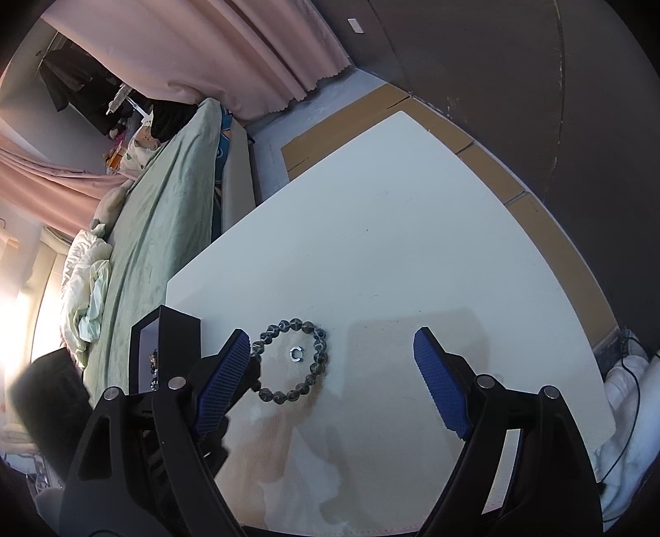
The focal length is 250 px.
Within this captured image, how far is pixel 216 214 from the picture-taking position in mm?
726

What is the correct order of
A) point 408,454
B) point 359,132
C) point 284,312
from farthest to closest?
point 359,132
point 284,312
point 408,454

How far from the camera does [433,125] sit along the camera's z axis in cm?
79.1

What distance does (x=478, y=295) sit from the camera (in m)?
0.15

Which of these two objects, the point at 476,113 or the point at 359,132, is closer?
the point at 476,113

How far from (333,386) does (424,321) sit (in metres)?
0.08

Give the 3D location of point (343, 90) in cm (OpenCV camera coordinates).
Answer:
(7.4, -100.7, 121.7)

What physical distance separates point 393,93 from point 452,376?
4.196ft

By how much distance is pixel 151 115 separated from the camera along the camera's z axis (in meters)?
1.13

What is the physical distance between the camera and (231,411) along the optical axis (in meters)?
0.21

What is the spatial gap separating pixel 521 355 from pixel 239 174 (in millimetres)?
1051

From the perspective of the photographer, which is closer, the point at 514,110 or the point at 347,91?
the point at 514,110

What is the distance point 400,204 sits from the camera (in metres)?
0.21

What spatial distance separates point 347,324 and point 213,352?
0.17m

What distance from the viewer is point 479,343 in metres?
0.14

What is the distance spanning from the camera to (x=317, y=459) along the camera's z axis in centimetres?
15.2

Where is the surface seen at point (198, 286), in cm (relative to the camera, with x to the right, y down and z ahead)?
(-18.4, 3.0, 31.7)

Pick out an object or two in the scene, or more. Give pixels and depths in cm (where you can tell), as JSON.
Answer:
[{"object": "grey-blue bead bracelet", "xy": [319, 356]}, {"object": "white table", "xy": [412, 231], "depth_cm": 19.2}]
